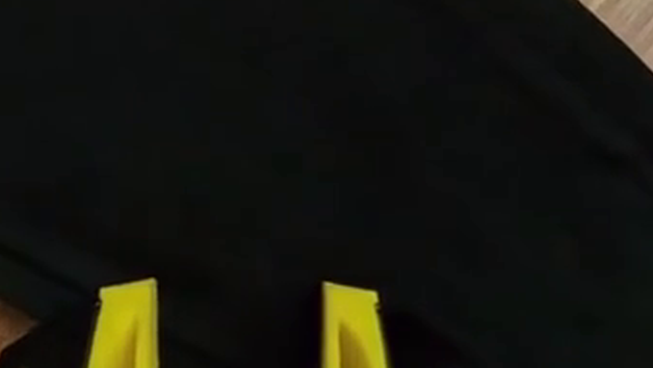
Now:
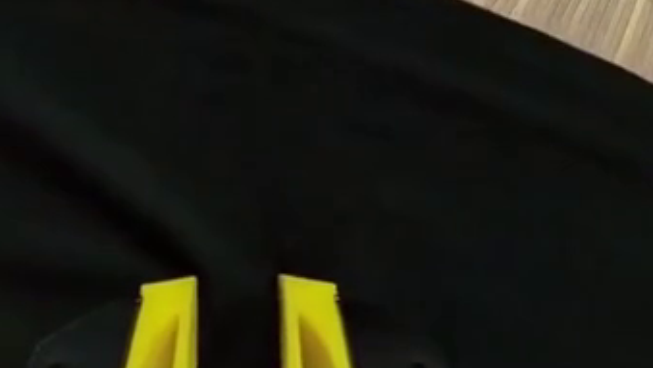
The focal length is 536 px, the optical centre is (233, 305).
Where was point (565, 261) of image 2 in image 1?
out of view
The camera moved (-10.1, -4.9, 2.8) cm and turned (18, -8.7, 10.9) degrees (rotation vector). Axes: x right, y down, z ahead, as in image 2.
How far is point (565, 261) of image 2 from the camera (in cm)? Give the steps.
In image 1: out of view, so can't triangulate
Depth: about 16.0 cm
